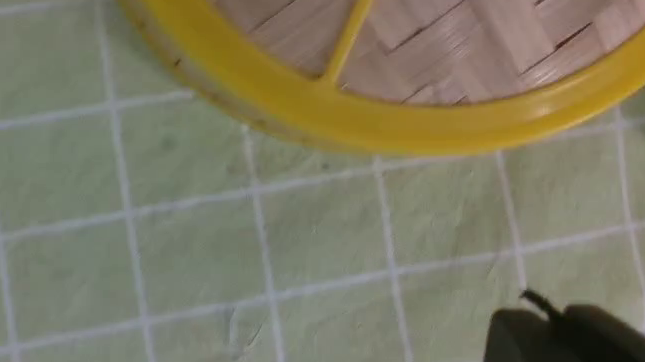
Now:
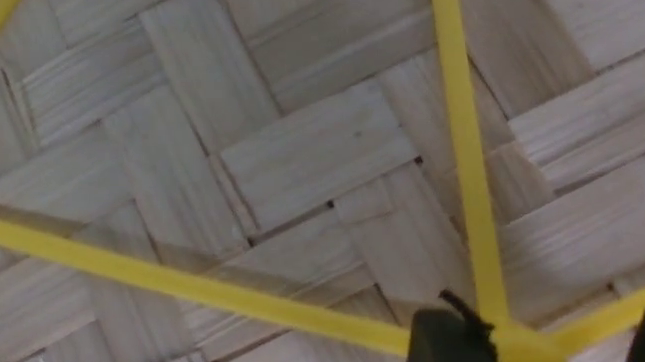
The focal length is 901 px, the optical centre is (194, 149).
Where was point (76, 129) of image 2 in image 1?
out of view
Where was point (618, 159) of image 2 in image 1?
out of view
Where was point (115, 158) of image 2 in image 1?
out of view
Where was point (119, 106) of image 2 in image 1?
out of view
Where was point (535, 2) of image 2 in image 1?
out of view
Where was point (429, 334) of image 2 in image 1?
on the gripper
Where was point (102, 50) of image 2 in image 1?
out of view
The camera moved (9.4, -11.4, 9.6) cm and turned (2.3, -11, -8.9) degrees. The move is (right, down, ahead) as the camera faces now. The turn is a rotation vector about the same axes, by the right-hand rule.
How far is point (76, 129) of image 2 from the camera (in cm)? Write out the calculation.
In image 1: out of view, so can't triangulate
Depth by eye ~ 16.0 cm
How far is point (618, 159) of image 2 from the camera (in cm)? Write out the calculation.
In image 1: out of view, so can't triangulate
Depth by eye ~ 14.4 cm
